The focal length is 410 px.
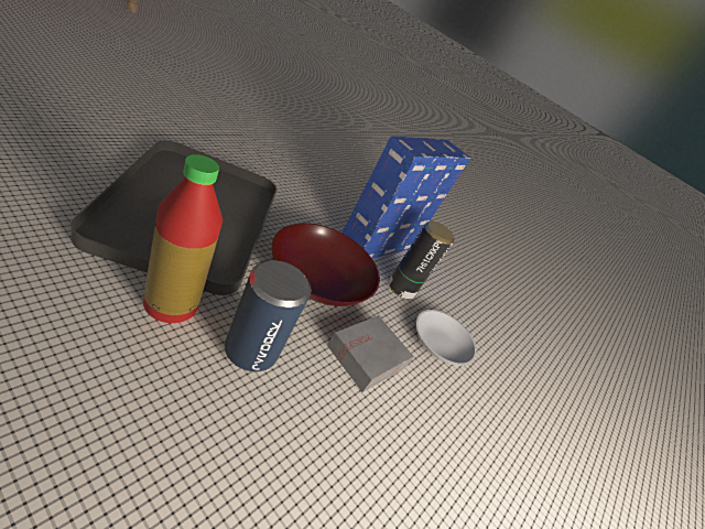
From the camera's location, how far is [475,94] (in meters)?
2.599

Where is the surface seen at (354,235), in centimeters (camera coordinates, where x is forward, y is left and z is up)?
(71.1, -0.3, 5.0)

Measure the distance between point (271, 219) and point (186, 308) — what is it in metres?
0.274

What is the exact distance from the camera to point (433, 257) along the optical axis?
0.638 metres

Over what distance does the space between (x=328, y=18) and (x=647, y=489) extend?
2.630 meters

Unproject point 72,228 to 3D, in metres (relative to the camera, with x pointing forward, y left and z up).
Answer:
(0.493, 0.336, 0.043)

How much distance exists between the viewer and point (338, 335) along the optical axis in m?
0.532

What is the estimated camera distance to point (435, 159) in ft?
2.091

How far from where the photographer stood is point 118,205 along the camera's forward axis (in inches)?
22.80

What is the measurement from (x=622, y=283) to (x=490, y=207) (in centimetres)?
43.7

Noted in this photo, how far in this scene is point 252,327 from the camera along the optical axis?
42.7 centimetres

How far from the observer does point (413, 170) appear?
0.619m

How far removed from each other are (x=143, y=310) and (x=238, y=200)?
0.287 m

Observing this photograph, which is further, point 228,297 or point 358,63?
point 358,63

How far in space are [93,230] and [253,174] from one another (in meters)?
0.301

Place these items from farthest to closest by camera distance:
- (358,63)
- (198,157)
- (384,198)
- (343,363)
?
(358,63)
(384,198)
(343,363)
(198,157)

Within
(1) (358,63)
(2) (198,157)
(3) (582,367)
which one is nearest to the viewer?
(2) (198,157)

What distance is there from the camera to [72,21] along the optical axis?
964mm

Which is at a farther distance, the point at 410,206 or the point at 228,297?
the point at 410,206

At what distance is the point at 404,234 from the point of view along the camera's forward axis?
76.2cm

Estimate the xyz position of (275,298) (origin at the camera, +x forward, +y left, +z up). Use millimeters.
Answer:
(404, 75, -33)

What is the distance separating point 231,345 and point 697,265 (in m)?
2.013

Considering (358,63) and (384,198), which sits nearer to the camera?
(384,198)
